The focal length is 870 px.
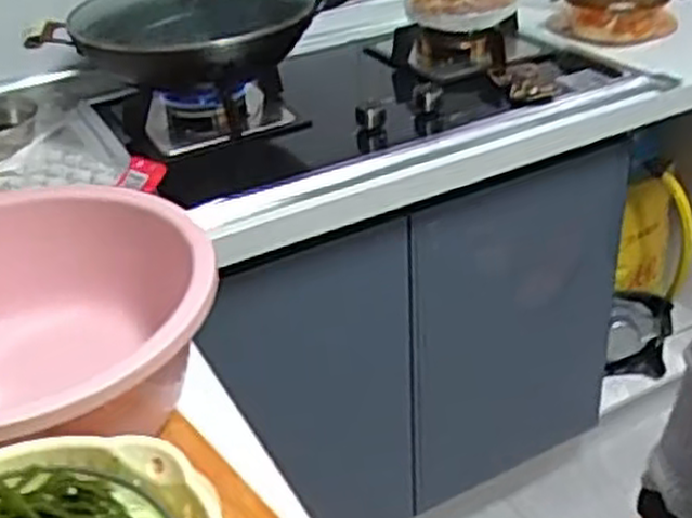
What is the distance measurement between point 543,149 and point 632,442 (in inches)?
31.05

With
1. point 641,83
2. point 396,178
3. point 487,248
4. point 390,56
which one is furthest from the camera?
point 487,248

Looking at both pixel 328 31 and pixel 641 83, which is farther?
pixel 328 31

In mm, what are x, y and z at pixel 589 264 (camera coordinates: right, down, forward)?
(529, 8, 1932)

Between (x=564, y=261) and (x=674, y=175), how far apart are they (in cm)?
32.7

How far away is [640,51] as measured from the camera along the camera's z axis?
146.1cm

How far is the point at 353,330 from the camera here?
1620mm

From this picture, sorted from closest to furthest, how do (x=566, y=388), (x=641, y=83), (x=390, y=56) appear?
(x=641, y=83), (x=390, y=56), (x=566, y=388)

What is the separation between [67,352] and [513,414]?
141.9 cm

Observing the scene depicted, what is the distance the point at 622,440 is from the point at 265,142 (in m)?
0.985

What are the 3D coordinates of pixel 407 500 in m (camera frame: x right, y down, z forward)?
(0.130, 0.517, 1.926)

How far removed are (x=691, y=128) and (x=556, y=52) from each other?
0.340 meters

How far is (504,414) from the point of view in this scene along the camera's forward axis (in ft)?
6.733

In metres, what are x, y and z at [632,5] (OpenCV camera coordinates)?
(0.495, -0.440, 1.503)

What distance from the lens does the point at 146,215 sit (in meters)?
0.774

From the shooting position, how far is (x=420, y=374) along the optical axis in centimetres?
181.7

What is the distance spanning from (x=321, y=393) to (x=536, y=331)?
1.922ft

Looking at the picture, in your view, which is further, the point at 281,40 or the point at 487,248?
the point at 487,248

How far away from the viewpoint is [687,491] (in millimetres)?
448

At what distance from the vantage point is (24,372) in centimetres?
83.2

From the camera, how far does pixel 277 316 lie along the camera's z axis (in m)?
1.462

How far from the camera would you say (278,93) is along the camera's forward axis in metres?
1.289

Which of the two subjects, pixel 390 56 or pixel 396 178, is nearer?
pixel 396 178
